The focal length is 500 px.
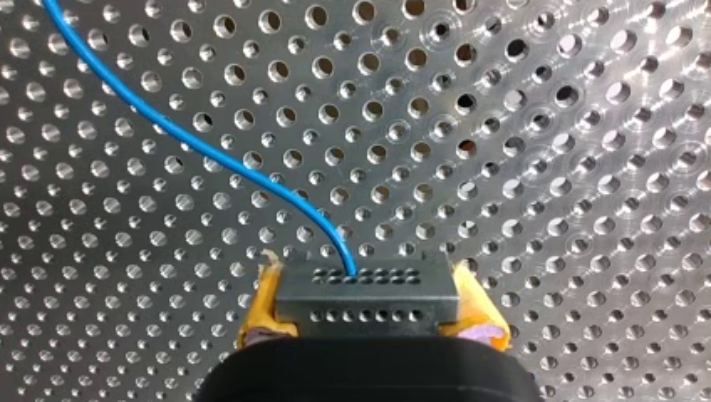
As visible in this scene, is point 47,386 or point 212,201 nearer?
point 212,201

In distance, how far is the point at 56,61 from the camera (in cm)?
23.3

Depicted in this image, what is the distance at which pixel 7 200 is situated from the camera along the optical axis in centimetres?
27.1

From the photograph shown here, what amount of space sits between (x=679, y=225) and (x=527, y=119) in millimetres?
85

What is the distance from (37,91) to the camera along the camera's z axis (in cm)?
24.4

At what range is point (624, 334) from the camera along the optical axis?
0.255m

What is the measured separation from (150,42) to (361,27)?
9.4 cm

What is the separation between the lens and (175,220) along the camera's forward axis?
26.6 cm

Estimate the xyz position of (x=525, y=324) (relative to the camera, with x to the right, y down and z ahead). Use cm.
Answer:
(8.6, 5.6, 26.0)

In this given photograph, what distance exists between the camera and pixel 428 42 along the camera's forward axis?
0.208 meters

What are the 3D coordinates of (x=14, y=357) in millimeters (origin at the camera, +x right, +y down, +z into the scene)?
(-221, 92, 325)

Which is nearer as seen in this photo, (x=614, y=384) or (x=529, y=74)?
(x=529, y=74)

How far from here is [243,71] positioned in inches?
8.80

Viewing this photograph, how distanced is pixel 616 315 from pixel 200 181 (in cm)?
21.9

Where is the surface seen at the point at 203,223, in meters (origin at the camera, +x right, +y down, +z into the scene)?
(-0.079, 0.004, 0.260)

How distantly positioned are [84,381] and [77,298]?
0.066 metres

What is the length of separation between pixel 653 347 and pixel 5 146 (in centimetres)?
34.4

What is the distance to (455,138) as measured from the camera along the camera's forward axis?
0.223 m

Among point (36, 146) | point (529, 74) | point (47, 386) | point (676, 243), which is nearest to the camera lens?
point (529, 74)

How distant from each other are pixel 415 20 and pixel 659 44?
9.5cm

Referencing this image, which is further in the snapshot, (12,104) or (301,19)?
(12,104)

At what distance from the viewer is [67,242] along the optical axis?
278 millimetres

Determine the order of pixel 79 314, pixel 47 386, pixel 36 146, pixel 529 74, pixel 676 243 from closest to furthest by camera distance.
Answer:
pixel 529 74 → pixel 676 243 → pixel 36 146 → pixel 79 314 → pixel 47 386
